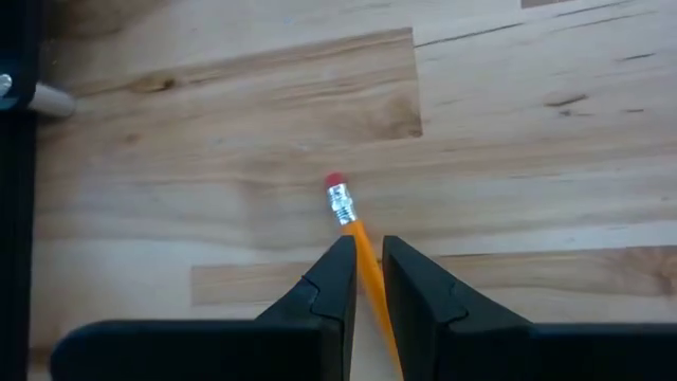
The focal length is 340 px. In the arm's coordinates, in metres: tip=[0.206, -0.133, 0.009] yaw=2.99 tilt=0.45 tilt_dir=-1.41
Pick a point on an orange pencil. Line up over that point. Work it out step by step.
Orange pencil: at (370, 273)
Spot straight below the gripper: (376, 247)
Offset right in the picture ≈ -0.002 m
Offset up in the picture ≈ -0.010 m
Picture right, in the arm's axes = (cos(yaw), sin(yaw)) = (cos(2.99), sin(2.99)) = (-0.989, 0.151)
Picture up, in the arm's axes = (-sin(yaw), cos(yaw)) = (-0.151, -0.989)
Move = offset right * picture right + offset up * picture up = -0.002 * (-0.989, 0.151) + (-0.010) * (-0.151, -0.989) = (0.003, 0.010) m
Goal = tip + move = (0.206, -0.133) + (0.003, 0.010) = (0.209, -0.123) m
Distance to move = sqrt(0.003^2 + 0.010^2) = 0.010 m
Lined up already (within 0.02 m)? 0.010 < 0.02, so yes
